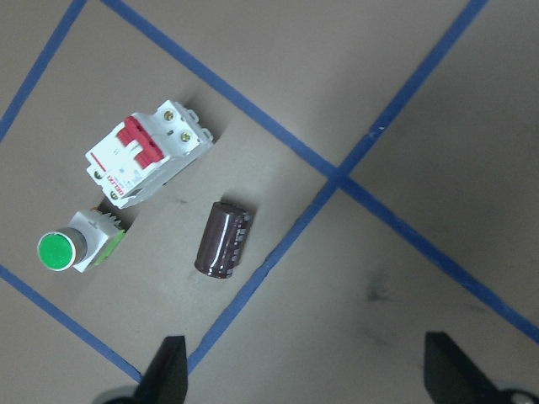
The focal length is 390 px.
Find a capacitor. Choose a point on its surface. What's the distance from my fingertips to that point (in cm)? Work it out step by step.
Where the fingertips would meet: pixel (301, 343), depth ~ 16.0 cm
Capacitor: pixel (225, 231), depth ~ 27.8 cm
Forward = object depth - fingertip depth = 27.8 - 16.0 = 11.8 cm
Right of the fingertips ~ -4.6 cm
Down from the fingertips ~ -3.7 cm
Straight-line distance = sqrt(forward**2 + right**2 + down**2) = sqrt(11.8**2 + (-4.6)**2 + (-3.7)**2) = 13.2 cm
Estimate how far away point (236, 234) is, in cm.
28.1
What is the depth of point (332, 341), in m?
0.31
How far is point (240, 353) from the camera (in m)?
0.32
